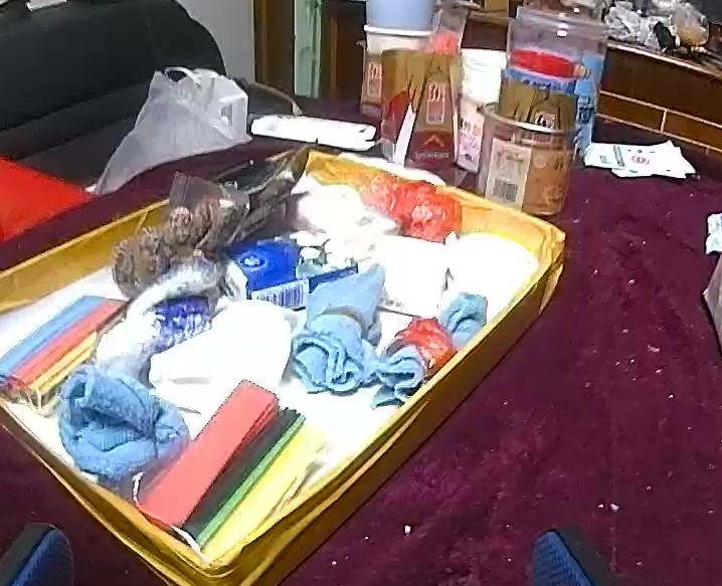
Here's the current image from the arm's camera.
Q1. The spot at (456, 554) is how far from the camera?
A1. Around 224 millimetres.

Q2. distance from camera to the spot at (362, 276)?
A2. Around 331 millimetres.

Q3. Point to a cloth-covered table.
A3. (608, 534)

